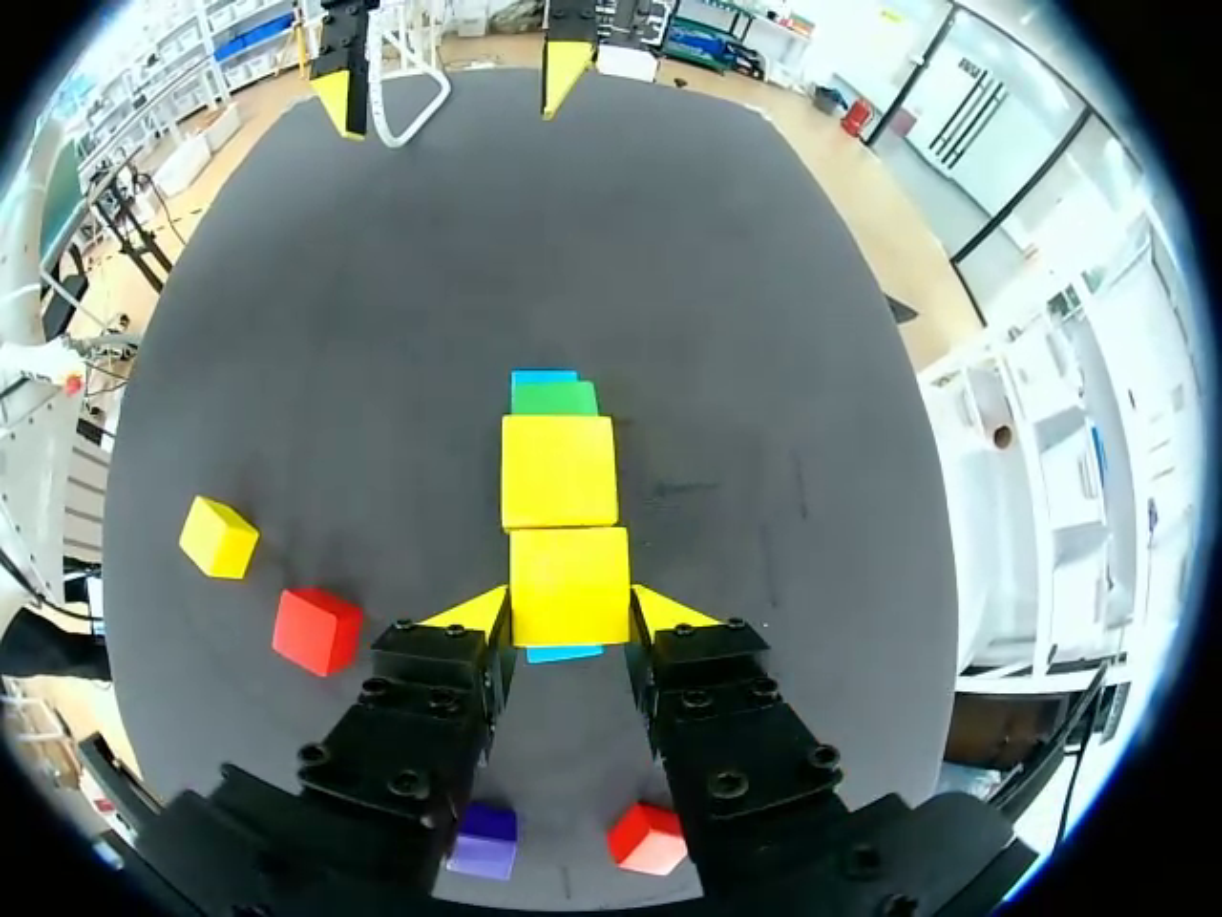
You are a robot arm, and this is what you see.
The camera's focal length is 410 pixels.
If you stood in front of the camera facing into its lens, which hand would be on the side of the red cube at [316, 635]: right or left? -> right
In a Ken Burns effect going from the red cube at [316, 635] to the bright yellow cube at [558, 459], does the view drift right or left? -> right
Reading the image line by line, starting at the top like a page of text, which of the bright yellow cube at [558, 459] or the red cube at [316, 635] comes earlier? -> the bright yellow cube
